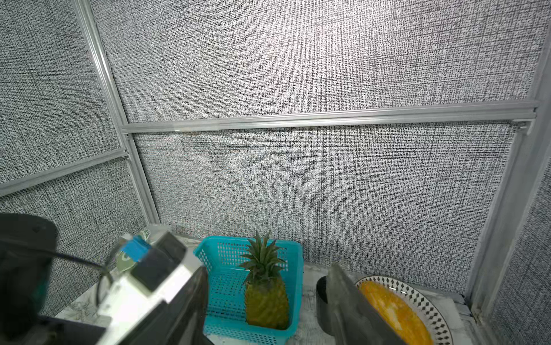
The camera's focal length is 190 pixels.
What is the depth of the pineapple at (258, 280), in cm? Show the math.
Physical size ≈ 9.0 cm
Endpoints: (244, 282), (282, 279)
Apparent size = √((282 − 244)² + (282 − 279)²) = 38 px
Depth = focal length × physical size ÷ apparent size = 190 × 9.0 ÷ 38 = 45.0 cm
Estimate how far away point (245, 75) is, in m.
0.569
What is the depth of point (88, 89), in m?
0.716
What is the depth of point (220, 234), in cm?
85.0
